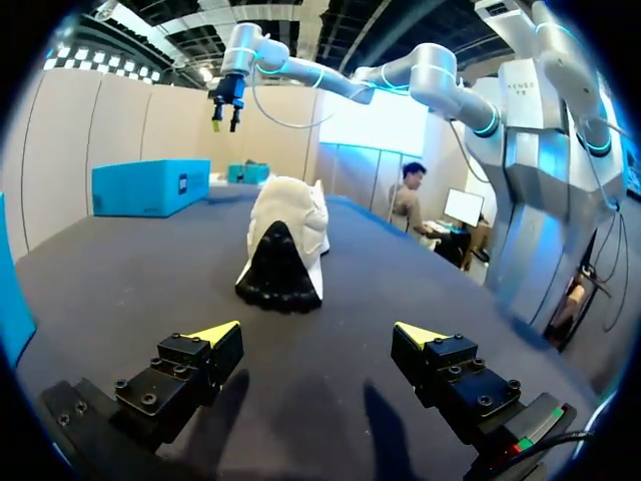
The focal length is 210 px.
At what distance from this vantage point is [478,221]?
75.29 inches

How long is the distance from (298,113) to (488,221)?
2.861 metres

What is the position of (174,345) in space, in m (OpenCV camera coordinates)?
(-0.057, 0.040, 0.063)

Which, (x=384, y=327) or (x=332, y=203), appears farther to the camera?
(x=332, y=203)

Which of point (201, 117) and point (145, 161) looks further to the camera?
point (201, 117)

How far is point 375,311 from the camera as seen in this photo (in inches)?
8.64

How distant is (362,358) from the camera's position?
0.154 meters

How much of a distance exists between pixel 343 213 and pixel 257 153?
2050 millimetres

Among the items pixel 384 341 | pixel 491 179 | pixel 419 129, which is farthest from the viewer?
pixel 419 129

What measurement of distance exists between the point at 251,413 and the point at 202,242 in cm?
29.5

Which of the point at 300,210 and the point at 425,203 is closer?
the point at 300,210

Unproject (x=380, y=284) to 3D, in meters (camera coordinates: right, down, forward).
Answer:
(0.084, 0.054, 0.281)

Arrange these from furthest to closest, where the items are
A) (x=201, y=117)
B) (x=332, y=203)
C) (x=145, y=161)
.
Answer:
(x=201, y=117), (x=332, y=203), (x=145, y=161)

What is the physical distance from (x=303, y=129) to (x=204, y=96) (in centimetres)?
146.8

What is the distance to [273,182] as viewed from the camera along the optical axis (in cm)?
17.8

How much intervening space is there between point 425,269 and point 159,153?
2709 millimetres

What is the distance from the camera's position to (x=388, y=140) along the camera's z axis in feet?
5.592

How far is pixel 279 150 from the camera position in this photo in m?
2.284

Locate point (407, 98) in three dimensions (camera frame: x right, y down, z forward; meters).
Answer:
(0.815, -1.353, 1.489)

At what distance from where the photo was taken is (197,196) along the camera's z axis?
62.3 centimetres

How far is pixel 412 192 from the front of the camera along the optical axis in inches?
73.53

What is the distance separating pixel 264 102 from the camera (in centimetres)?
205.9

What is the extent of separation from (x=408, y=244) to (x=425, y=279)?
0.189 meters
